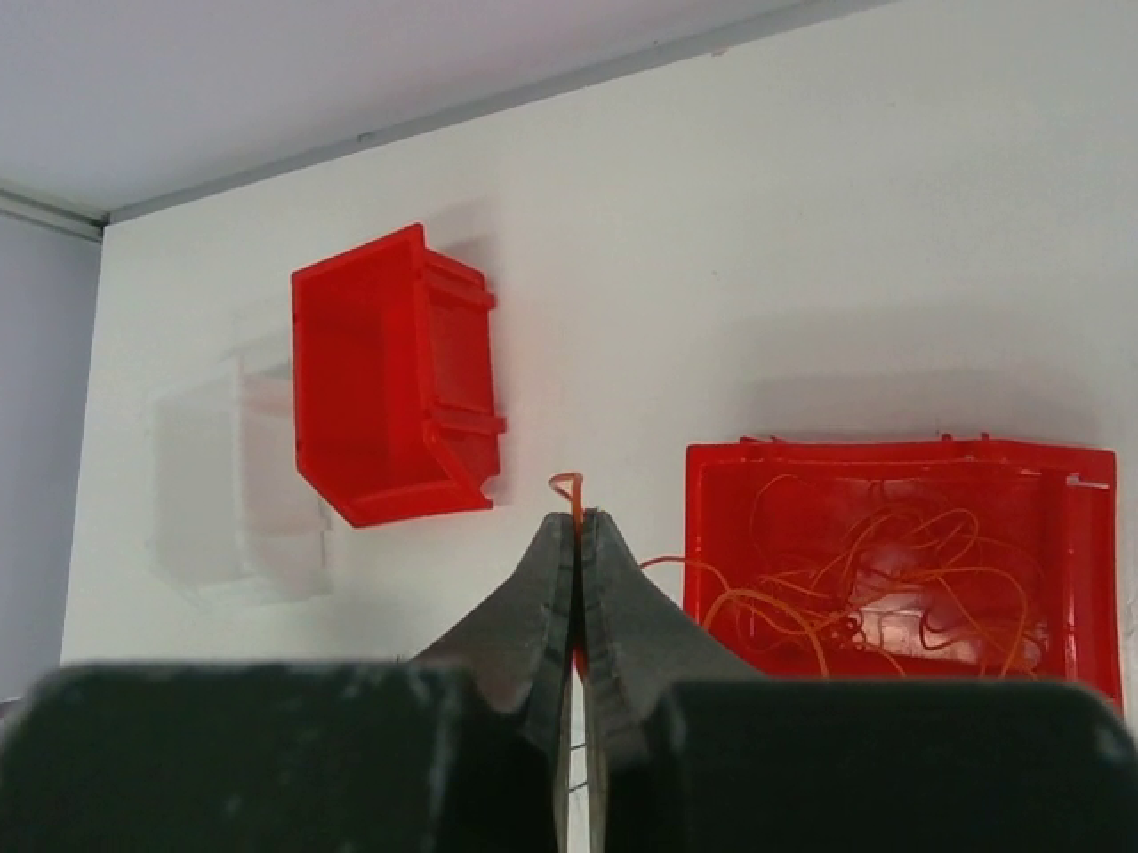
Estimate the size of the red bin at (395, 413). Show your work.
Actual size ≈ 18.4 cm
Opposite edges: (385, 237), (405, 517)
Size in pixels = √((405 - 385)² + (517 - 237)²) = 281 px
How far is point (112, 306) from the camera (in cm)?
78.5
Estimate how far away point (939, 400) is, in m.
0.387
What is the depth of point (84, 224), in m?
0.830
